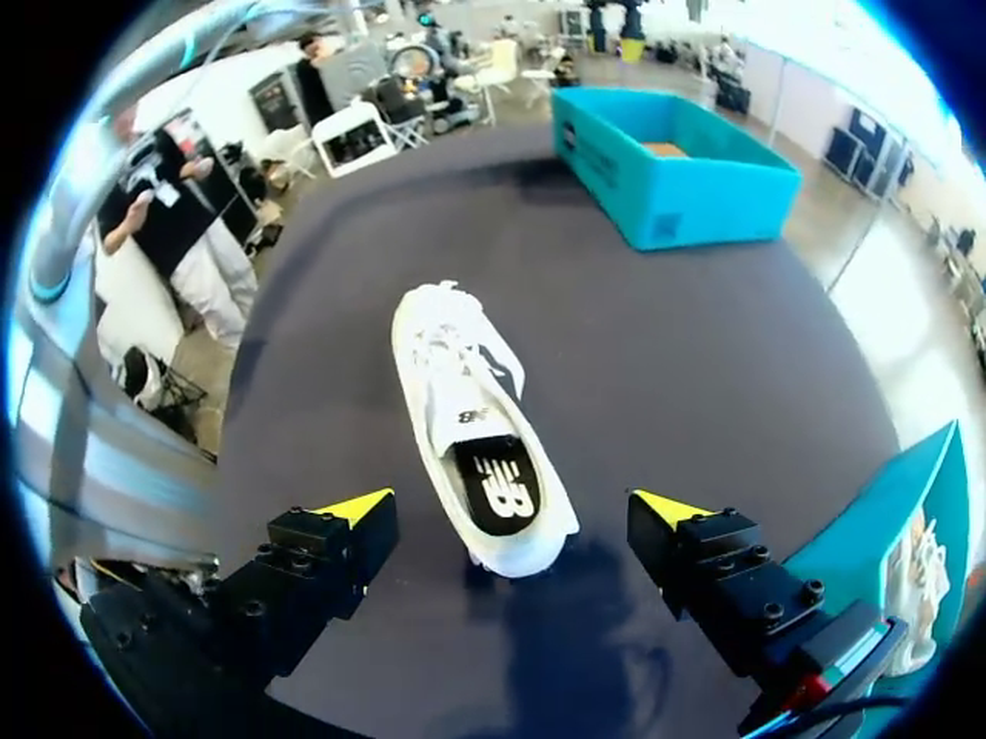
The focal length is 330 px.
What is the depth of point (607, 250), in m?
0.392
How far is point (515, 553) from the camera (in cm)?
15.5
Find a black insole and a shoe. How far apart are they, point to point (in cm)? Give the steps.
Black insole: at (496, 487), depth: about 23.5 cm
Shoe: at (462, 371), depth: about 22.7 cm
Gap in the image plane: about 9.0 cm
Depth gap = 23.5 - 22.7 = 0.8 cm
Total distance = sqrt(gap in the image plane^2 + depth gap^2) = sqrt(9.0^2 + 0.8^2) = 9.0 cm
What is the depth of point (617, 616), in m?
0.208
